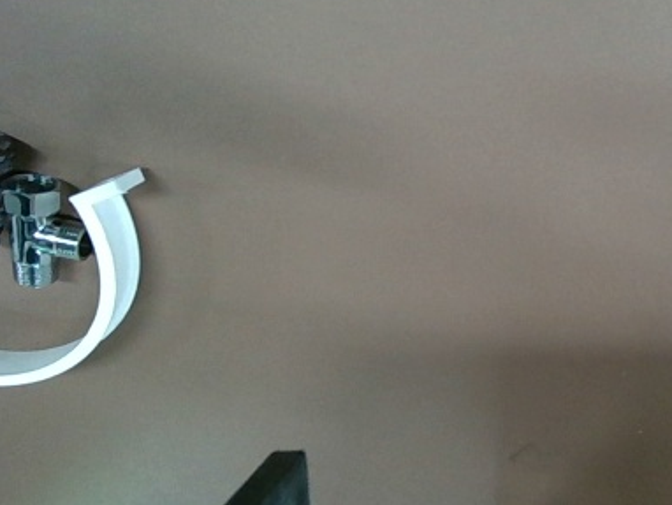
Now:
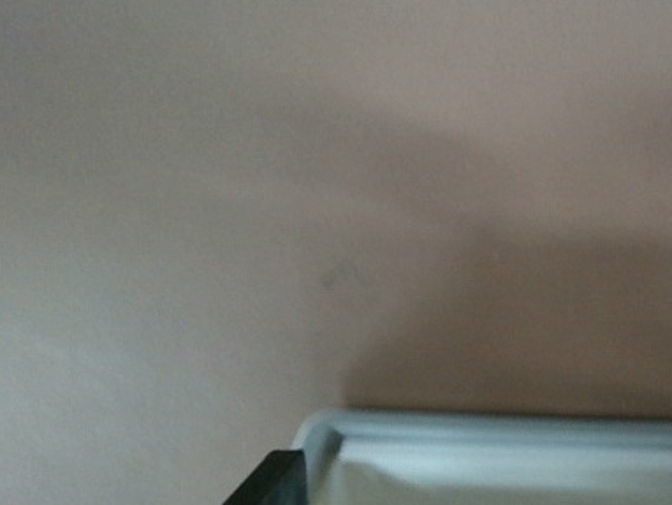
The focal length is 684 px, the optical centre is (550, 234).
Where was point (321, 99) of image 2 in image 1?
[525, 339]
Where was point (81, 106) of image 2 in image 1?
[352, 354]
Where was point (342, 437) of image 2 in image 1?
out of view
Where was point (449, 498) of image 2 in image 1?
out of view
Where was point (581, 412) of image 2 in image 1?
out of view
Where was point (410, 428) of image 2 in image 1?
out of view
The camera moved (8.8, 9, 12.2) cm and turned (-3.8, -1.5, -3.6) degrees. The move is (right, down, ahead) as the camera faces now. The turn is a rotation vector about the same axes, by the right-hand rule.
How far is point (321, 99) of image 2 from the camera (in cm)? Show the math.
Same point in image 1: (525, 339)
Lens distortion: small
Corrected for the turn = (525, 339) rotated by (3.8, 1.5, 3.6) degrees = (538, 292)
Disparity in x = 538 − 321 = 217 px
Pixels from centre = 538 − 550 = -12 px
Depth = (focal length × move right − pixels from centre × move ahead) / disparity = (684 × 8.8 − (-12) × 12.2) / 217 = (6019.2 − (-146.4)) / 217 = 6165.6 / 217 = 28.4 cm
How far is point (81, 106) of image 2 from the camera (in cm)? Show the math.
Same point in image 1: (352, 354)
Lens distortion: small
Corrected for the turn = (352, 354) rotated by (3.8, 1.5, 3.6) degrees = (367, 295)
Disparity in x = 367 − 81 = 286 px
Pixels from centre = 367 − 550 = -183 px
Depth = (focal length × move right − pixels from centre × move ahead) / disparity = (684 × 8.8 − (-183) × 12.2) / 286 = (6019.2 − (-2232.6)) / 286 = 8251.8 / 286 = 28.9 cm
